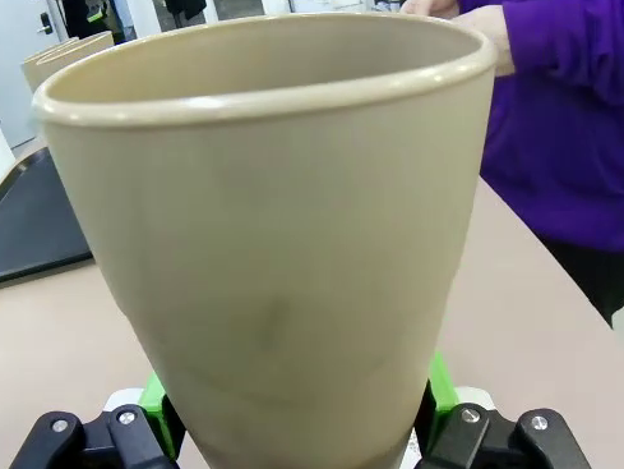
Which is closer: the black tray @ (15, 228), the tan cup @ (278, 222)?

tan cup

Can you tell how far the spot at pixel (458, 323) is from the camera, in millimetres? Number only.

253

Compare the depth of the person @ (609, 69) and the spot at pixel (297, 269); which is closer to the camera?

spot at pixel (297, 269)

How far back from the lens is the spot at pixel (263, 407), in millimetres? Number only.

85

By what amount is the spot at pixel (36, 317) deeper than the spot at pixel (135, 251), in millimetres? Number only.

258

What's the range from the camera to the spot at pixel (245, 42), in millimetres? Number only.

111

From where this photo was taken, how far away is the spot at pixel (77, 12), in millimetres? Number only.

3248

How far would I have to move to get from the spot at pixel (135, 251) to the tan cup @ (278, 222) in a straight line, in millimetres? Number only.

23

